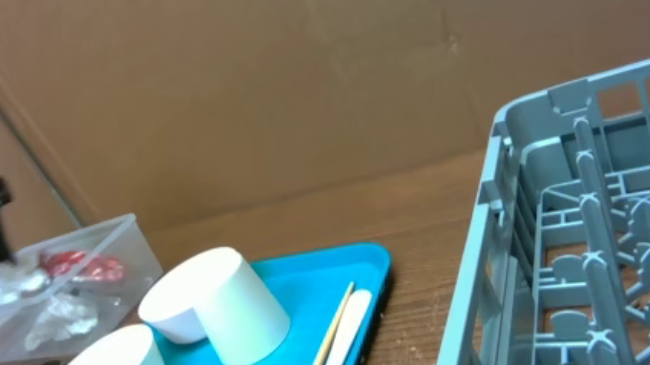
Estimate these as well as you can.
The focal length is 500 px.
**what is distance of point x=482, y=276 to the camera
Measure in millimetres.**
about 259 mm

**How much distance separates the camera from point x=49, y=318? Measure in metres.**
about 0.569 m

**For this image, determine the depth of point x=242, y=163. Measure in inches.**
about 30.3 in

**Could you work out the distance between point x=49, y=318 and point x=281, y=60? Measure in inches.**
about 16.8 in

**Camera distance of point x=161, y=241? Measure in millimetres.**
about 864 mm

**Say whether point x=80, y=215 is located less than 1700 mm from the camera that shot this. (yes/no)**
yes

